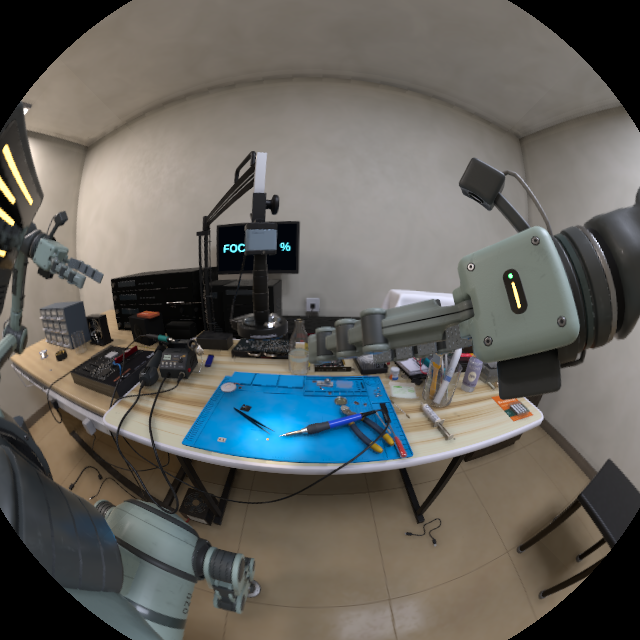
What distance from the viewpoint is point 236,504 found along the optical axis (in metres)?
0.77

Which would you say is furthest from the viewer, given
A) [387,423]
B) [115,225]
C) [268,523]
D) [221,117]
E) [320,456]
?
[115,225]

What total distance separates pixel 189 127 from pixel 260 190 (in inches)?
65.32

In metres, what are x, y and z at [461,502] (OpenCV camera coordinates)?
(0.732, 0.945, 0.714)

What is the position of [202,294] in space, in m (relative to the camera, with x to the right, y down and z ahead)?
(-0.500, -0.108, 0.858)

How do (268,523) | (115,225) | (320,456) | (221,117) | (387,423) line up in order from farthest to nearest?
(115,225) > (221,117) > (268,523) > (387,423) > (320,456)

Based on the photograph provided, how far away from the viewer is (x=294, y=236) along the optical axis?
1.13m

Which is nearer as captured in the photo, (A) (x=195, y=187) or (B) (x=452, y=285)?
(A) (x=195, y=187)

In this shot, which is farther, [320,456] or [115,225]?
[115,225]

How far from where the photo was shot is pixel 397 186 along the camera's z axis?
120.9 cm

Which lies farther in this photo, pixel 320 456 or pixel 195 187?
pixel 195 187

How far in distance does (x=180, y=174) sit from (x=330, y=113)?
1115 millimetres

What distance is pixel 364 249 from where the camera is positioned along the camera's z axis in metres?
1.33

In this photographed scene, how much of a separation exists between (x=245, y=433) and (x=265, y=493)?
804mm

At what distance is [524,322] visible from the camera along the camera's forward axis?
0.06 m

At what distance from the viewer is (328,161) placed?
1.16 meters

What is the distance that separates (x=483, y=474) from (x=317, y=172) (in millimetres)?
2103

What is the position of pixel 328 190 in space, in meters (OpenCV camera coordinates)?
(0.052, -0.797, 1.219)

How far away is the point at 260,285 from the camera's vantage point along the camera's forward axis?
294mm

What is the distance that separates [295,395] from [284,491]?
77.2 cm

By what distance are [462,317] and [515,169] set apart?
2.35 metres

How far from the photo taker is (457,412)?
0.45 m

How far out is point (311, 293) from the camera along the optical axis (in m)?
1.41
